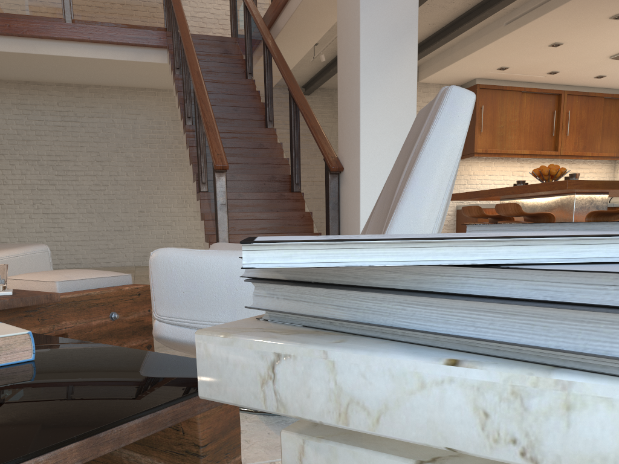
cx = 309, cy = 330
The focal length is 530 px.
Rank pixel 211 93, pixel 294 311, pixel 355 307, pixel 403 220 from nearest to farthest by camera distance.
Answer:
pixel 355 307 → pixel 294 311 → pixel 403 220 → pixel 211 93

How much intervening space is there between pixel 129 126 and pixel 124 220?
59.2 inches

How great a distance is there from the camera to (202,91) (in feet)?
14.9

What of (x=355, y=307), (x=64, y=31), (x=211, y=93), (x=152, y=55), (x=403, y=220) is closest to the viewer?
(x=355, y=307)

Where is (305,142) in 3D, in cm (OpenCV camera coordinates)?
(-4, -170, 476)

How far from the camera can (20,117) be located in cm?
810

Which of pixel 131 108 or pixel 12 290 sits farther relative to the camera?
pixel 131 108

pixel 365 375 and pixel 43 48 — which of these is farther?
pixel 43 48

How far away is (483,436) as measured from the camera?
1.00ft

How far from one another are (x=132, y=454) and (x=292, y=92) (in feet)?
15.2

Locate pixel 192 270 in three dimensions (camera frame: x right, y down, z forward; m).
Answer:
(-0.30, -0.15, 1.36)

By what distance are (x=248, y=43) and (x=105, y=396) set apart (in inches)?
273

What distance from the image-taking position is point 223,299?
1375mm

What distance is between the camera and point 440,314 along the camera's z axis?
13.1 inches

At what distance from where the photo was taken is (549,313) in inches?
11.2

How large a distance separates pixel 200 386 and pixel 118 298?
71.3 inches

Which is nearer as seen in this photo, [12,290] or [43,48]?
[12,290]

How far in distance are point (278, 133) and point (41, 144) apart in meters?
4.74

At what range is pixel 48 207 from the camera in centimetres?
842

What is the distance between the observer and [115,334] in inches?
82.7

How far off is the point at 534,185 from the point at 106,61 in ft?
19.4

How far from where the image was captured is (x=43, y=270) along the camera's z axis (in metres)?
2.80

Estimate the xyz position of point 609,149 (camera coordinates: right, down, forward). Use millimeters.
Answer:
(5213, -3146, 9171)
